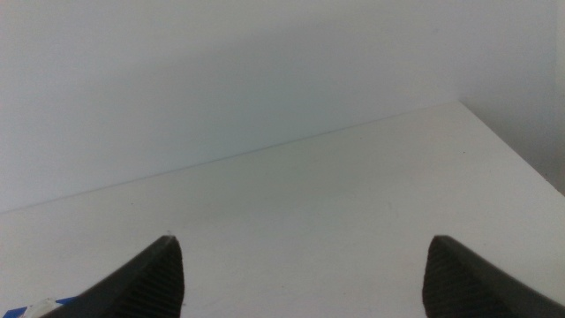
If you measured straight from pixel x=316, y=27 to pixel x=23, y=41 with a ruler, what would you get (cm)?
roughly 41.7 cm
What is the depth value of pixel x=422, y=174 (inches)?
roughly 18.2 in
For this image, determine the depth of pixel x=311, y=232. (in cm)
roughly 42.5 cm
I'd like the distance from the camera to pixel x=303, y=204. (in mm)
roughly 476 mm
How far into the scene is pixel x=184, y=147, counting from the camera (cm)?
roughly 65.1 cm
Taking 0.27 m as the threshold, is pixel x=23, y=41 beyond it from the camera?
yes
